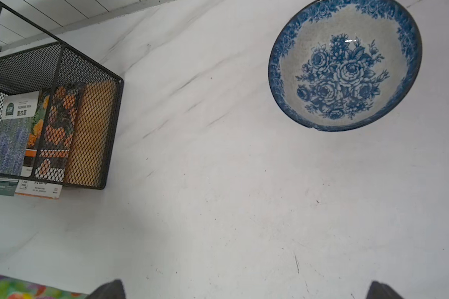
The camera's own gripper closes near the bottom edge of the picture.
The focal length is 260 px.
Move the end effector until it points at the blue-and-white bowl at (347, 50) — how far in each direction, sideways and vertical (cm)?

9.8 right; 5.8 up

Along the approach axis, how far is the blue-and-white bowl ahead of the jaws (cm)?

20.9

